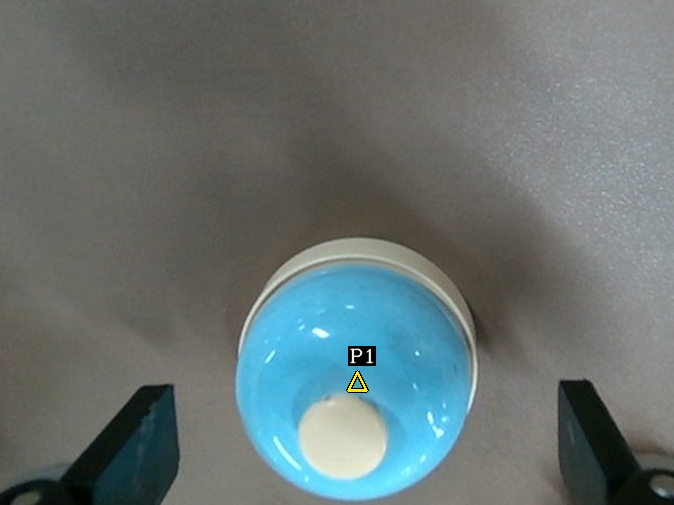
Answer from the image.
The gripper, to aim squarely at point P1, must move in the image up.
